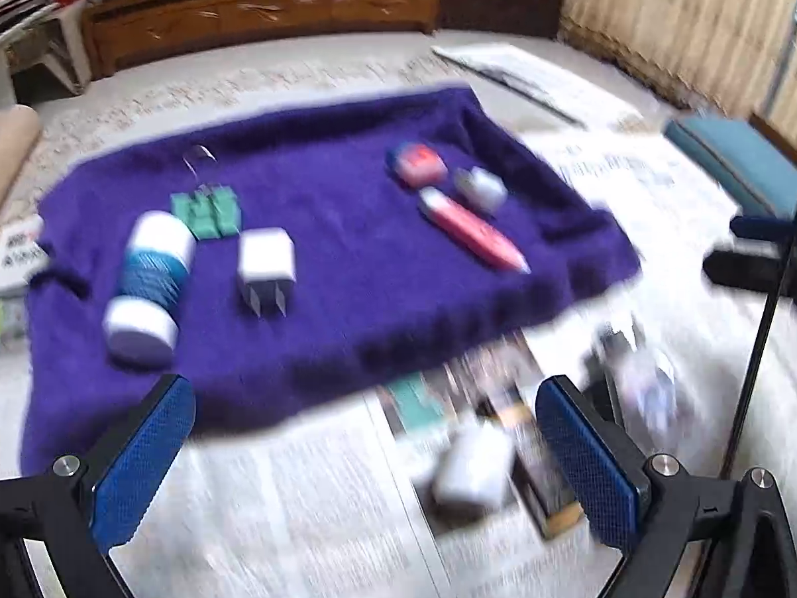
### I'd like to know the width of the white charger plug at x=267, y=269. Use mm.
29

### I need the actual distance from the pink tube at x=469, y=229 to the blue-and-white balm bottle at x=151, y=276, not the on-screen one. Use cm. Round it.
18

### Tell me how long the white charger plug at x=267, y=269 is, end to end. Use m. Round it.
0.04

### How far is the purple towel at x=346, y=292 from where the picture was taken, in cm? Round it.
22

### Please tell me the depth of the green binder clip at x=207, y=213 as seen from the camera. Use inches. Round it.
9

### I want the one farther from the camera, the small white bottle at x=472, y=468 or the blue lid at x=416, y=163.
blue lid

